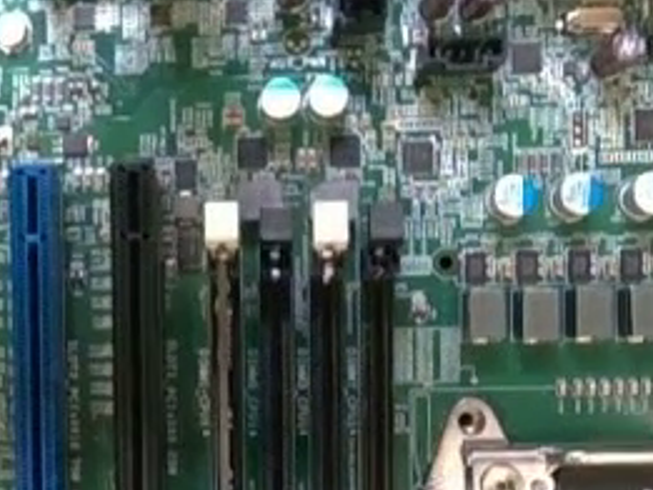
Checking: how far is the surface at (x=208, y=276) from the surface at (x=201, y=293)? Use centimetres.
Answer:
1.8 cm
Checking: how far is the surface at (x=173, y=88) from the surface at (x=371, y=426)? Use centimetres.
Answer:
8.1 cm
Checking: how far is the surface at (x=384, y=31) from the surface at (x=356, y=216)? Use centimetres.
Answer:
3.9 cm
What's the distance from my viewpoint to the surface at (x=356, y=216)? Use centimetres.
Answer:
20.2 cm
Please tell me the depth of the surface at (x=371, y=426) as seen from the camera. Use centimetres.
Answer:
20.2 cm
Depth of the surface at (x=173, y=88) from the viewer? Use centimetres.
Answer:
20.8 cm
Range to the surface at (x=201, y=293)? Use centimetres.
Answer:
20.4 cm
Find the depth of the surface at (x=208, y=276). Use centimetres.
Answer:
18.7 cm
